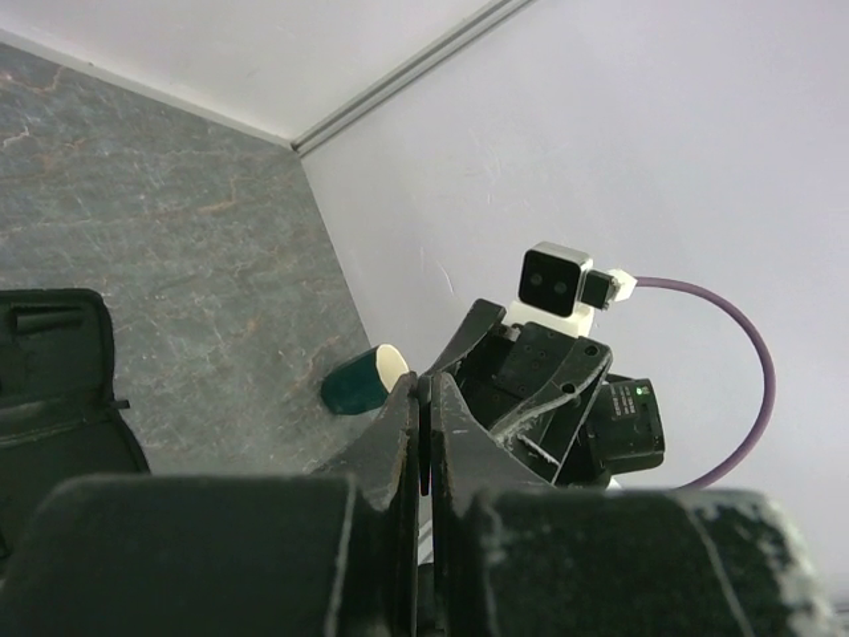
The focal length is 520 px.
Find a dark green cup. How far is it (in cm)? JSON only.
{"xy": [358, 388], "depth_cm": 72.0}
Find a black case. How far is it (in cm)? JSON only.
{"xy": [63, 427], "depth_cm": 43.7}
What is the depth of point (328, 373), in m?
0.791
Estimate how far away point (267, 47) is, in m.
0.742
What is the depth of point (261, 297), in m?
0.729
